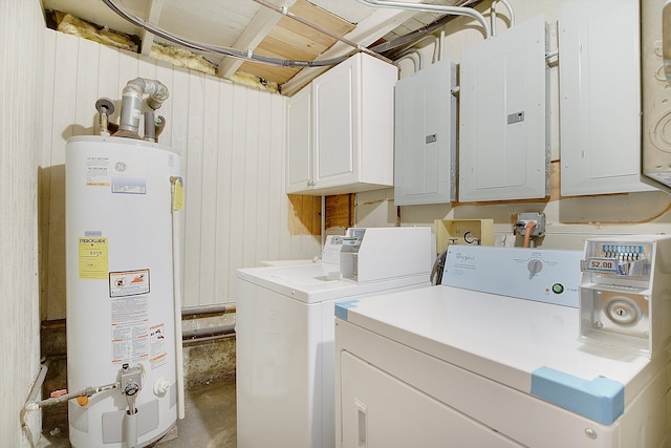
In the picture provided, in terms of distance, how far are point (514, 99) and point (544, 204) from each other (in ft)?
1.68

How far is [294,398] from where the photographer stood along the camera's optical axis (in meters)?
1.27

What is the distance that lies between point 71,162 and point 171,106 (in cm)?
88

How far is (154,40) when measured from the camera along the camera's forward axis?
88.1 inches

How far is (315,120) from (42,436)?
2.52m

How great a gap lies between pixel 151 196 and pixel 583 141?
2045 millimetres

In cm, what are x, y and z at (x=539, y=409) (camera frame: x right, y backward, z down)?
(37, -58, 33)

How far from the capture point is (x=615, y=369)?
0.59 meters

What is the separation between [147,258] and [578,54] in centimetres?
222

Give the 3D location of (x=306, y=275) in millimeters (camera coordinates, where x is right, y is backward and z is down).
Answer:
(-144, -1619, 257)

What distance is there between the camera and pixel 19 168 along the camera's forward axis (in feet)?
4.64

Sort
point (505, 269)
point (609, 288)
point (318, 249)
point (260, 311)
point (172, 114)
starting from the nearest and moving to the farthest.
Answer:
point (609, 288), point (505, 269), point (260, 311), point (172, 114), point (318, 249)

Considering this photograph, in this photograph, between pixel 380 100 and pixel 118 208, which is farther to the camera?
pixel 380 100

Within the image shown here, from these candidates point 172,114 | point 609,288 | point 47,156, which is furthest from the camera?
point 172,114

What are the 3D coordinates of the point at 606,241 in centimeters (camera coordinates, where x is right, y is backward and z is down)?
(60, -72, 4)

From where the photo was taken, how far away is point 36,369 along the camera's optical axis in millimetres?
1735

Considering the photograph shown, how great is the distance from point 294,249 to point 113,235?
1417 mm

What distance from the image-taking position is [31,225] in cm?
167

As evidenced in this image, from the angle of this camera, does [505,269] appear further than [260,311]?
No

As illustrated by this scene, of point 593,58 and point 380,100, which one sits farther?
point 380,100

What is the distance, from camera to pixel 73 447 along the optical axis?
1637 mm

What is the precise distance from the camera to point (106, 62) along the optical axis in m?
2.08

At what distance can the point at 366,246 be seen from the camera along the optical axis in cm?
139
